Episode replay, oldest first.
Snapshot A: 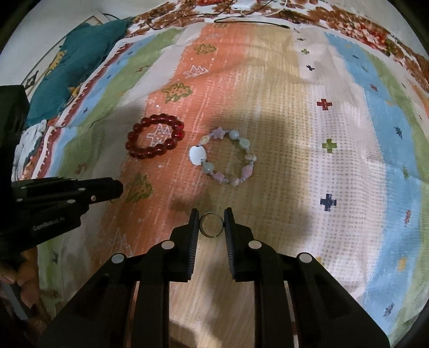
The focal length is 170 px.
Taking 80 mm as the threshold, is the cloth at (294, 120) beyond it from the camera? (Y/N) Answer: Y
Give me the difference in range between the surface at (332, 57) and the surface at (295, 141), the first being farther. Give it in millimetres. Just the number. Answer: 41
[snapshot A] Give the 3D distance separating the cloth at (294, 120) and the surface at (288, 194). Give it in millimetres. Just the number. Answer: 82
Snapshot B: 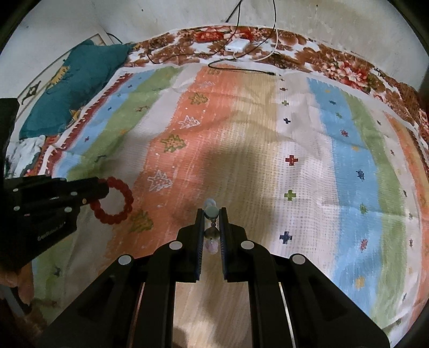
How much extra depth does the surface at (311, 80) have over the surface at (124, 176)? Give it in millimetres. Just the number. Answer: 119
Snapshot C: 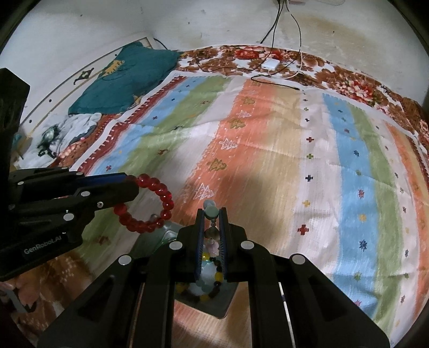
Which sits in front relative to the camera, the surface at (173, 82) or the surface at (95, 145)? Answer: surface at (95, 145)
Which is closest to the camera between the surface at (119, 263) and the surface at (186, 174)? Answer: surface at (119, 263)
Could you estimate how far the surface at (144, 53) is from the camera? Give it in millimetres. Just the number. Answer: 709
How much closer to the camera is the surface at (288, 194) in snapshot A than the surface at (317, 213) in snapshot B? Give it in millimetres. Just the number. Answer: 51
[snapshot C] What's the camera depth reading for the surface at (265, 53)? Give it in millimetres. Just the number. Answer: 706
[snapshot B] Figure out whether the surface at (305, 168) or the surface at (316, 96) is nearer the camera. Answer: surface at (305, 168)
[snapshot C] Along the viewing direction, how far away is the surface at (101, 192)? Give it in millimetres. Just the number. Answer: 99
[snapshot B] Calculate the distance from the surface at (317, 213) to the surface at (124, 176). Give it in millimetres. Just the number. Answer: 301
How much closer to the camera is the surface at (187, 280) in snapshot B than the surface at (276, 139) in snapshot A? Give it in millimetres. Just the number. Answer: 90
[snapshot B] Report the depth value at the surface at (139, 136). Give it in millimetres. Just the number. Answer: 293
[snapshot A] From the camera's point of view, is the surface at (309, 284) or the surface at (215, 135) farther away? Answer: surface at (215, 135)
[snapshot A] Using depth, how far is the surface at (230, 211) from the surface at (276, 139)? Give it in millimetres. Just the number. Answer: 90
